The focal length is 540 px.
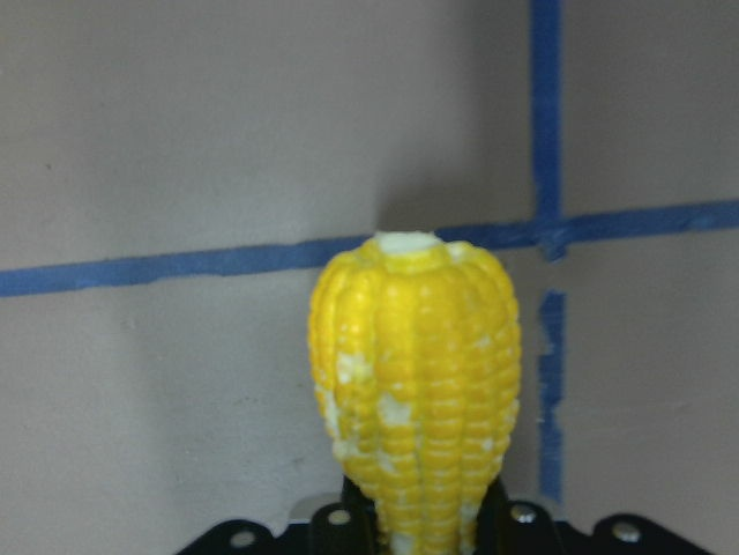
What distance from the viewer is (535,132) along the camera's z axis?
0.182 metres

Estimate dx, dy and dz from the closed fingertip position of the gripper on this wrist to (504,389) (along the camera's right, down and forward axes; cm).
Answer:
(1.8, -3.2, -3.7)

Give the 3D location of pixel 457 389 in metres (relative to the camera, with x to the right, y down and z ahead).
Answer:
(0.019, 0.024, 0.117)

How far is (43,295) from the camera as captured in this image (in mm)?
198

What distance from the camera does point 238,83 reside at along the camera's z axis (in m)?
0.178

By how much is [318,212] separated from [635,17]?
12.2 centimetres

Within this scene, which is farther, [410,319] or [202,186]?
[202,186]

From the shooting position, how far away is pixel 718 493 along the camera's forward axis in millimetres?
217

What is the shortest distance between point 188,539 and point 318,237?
140 mm

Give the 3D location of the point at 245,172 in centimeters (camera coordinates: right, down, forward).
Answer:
(-4.4, -3.7, 18.6)

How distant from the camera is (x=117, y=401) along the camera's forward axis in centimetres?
20.8

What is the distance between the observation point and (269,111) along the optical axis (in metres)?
0.181

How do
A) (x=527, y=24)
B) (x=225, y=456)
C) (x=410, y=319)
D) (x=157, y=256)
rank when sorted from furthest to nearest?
(x=225, y=456) → (x=157, y=256) → (x=527, y=24) → (x=410, y=319)

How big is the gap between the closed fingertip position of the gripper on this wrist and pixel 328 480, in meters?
0.068

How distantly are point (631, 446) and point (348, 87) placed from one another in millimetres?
174

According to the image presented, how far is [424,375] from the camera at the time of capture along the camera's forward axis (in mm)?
116

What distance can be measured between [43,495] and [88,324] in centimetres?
8.0

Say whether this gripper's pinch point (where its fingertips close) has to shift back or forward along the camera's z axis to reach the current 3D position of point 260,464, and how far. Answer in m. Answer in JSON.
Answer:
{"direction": "forward", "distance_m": 0.054}

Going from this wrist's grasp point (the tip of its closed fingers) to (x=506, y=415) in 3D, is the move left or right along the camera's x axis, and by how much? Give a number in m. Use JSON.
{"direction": "right", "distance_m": 0.019}

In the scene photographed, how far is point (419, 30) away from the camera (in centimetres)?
17.4

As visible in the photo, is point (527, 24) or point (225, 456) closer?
point (527, 24)

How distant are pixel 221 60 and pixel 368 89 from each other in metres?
0.050

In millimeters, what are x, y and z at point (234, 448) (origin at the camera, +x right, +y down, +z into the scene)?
(-55, 67, 213)

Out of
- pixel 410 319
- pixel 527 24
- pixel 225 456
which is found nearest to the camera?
pixel 410 319

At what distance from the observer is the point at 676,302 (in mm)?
197

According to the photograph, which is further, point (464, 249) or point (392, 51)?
point (392, 51)

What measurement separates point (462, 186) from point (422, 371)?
9.0 cm
